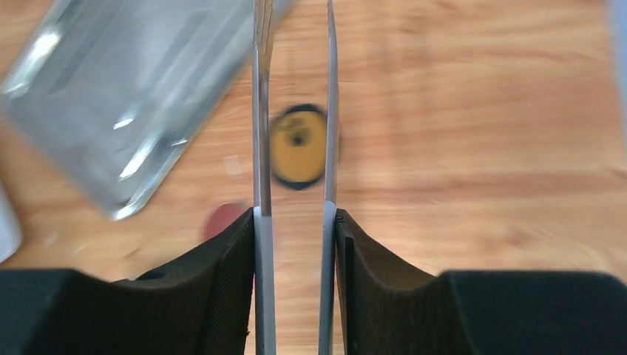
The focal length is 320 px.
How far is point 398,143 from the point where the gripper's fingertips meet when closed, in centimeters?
20.0

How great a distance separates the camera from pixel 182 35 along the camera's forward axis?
0.37 metres

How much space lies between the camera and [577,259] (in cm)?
28.3

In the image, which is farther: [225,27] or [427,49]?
[225,27]

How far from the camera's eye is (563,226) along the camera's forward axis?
0.29m

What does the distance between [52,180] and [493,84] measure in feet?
1.69

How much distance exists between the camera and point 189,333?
0.06 metres

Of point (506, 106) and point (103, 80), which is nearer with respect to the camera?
point (506, 106)

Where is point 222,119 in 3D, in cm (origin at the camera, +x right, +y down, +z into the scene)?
(-9.8, -6.3, 35.5)

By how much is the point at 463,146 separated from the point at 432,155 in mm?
29

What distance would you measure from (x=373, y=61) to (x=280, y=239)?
0.21 meters

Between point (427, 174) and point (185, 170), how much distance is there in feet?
0.85

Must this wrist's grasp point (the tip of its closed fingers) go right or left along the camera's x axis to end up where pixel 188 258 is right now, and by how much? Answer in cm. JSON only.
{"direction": "left", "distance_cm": 2.8}

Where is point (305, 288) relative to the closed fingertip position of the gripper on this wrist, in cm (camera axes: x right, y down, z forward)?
(0.1, 9.6, 17.6)

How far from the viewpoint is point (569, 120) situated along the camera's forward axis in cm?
29.1

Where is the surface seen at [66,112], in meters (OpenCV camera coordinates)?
(-0.303, -0.078, 0.391)

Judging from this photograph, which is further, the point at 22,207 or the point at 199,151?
the point at 22,207

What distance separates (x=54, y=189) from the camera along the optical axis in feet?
1.28

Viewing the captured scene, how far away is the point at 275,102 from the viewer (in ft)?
1.13

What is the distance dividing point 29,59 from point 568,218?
0.63 m

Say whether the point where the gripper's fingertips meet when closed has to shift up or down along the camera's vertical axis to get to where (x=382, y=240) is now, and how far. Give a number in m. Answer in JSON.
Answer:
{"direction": "down", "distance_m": 0.045}

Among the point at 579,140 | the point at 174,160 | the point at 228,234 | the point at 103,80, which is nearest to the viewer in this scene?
the point at 228,234

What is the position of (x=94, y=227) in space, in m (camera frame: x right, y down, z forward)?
(-0.258, 0.062, 0.376)

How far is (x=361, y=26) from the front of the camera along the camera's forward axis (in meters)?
0.33

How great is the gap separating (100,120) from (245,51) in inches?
7.82

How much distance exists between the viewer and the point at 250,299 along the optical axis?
11.7 centimetres

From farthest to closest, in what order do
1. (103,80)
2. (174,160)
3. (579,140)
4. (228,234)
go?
1. (103,80)
2. (174,160)
3. (579,140)
4. (228,234)
